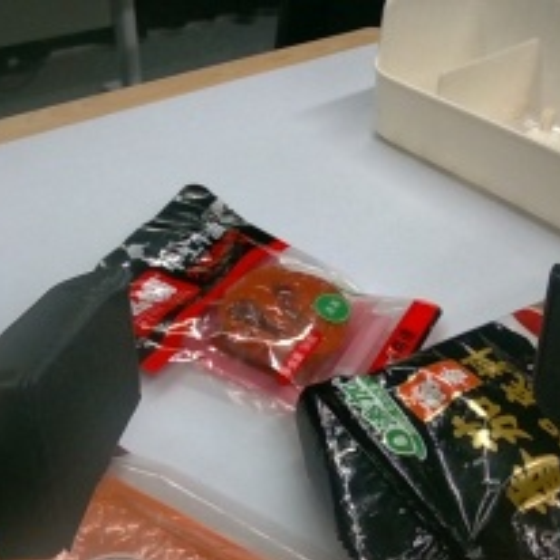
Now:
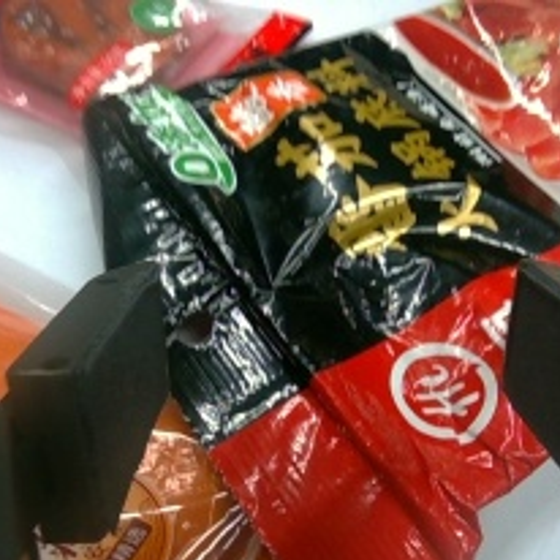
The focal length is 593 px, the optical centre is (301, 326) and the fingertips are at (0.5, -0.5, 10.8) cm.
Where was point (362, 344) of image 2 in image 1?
out of view
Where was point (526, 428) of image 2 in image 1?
out of view
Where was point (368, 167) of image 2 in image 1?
[526, 439]
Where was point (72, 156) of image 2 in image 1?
[273, 417]
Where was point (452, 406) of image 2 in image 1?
out of view
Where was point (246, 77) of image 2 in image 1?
[420, 366]
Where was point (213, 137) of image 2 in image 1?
[404, 414]
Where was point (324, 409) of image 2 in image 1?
out of view
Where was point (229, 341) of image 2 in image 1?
out of view
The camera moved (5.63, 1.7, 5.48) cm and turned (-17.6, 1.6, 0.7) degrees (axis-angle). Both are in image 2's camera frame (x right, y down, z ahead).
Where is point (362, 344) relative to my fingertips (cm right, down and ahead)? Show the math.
In image 1: out of view, so can't triangulate
Depth by eye ≈ 14.3 cm
Right of the camera = (x - centre x) * depth / focal length = (362 - 301) * 14.3 / 593 = 1.5 cm
Down from the camera = (y - centre y) * depth / focal length = (344 - 326) * 14.3 / 593 = 0.4 cm
Offset = (right, down, depth) - fingertips = (1.5, 0.4, 14.3) - (0.5, -0.5, 10.8) = (1.0, 0.9, 3.5) cm
Would closing now pinch that exact spot? no
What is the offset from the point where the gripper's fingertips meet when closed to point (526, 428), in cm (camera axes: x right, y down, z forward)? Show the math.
In image 1: out of view, so can't triangulate
Depth by eye ≈ 14.0 cm
Right of the camera = (x - centre x) * depth / focal length = (526 - 301) * 14.0 / 593 = 5.3 cm
Down from the camera = (y - centre y) * depth / focal length = (428 - 326) * 14.0 / 593 = 2.4 cm
Offset = (right, down, depth) - fingertips = (5.3, 2.4, 14.0) - (0.5, -0.5, 10.8) = (4.8, 2.9, 3.2) cm
Would closing now pinch that exact spot? no
